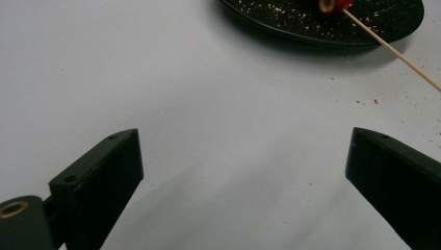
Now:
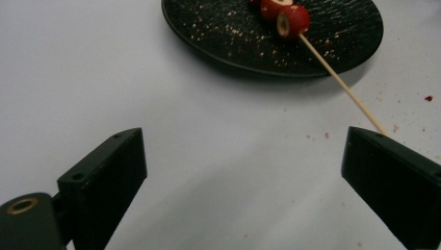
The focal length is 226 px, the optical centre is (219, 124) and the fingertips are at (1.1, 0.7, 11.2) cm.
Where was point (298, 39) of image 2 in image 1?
[342, 14]
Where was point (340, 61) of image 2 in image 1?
[385, 34]
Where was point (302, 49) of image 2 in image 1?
[344, 25]
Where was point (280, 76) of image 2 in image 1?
[328, 43]
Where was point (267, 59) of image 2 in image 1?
[313, 32]
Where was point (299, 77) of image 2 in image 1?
[348, 45]
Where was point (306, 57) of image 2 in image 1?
[349, 32]
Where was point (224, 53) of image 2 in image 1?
[273, 24]
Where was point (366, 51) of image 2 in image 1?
[410, 25]
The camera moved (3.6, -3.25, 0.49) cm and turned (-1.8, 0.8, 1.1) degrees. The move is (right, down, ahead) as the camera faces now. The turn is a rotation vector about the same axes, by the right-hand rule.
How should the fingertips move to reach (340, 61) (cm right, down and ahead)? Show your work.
Same point in image 1: (385, 34)
Lens distortion: small
With the camera's turn undone = (385, 34) rotated by (1.8, -0.8, -1.1) degrees = (381, 23)
Parallax in x = 381 - 340 = 41 px
Pixels from centre = 381 - 219 = 162 px
Depth = (focal length · move right - pixels from centre · move ahead) / parallax = (226 · 3.6 - 162 · 0.49) / 41 = (813.6 - 79.38) / 41 = 734.22 / 41 = 17.9 cm
Right of the camera = (x - centre x) · depth / focal length = (340 - 219) · 17.9 / 226 = 9.6 cm
Down from the camera = (y - centre y) · depth / focal length = (61 - 124) · 17.9 / 226 = -5.0 cm
Offset = (right, down, depth) - fingertips = (9.6, -5.0, 17.9) - (1.1, 0.7, 11.2) = (8.5, -5.7, 6.7) cm
Between the fingers? no
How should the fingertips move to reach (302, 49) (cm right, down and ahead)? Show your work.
Same point in image 1: (344, 25)
Lens distortion: small
With the camera's turn undone = (344, 25) rotated by (1.8, -0.8, -1.1) degrees = (340, 15)
Parallax in x = 340 - 302 = 38 px
Pixels from centre = 340 - 219 = 121 px
Depth = (focal length · move right - pixels from centre · move ahead) / parallax = (226 · 3.6 - 121 · 0.49) / 38 = (813.6 - 59.29) / 38 = 754.31 / 38 = 19.9 cm
Right of the camera = (x - centre x) · depth / focal length = (302 - 219) · 19.9 / 226 = 7.3 cm
Down from the camera = (y - centre y) · depth / focal length = (49 - 124) · 19.9 / 226 = -6.6 cm
Offset = (right, down, depth) - fingertips = (7.3, -6.6, 19.9) - (1.1, 0.7, 11.2) = (6.2, -7.3, 8.7) cm
Between the fingers? no
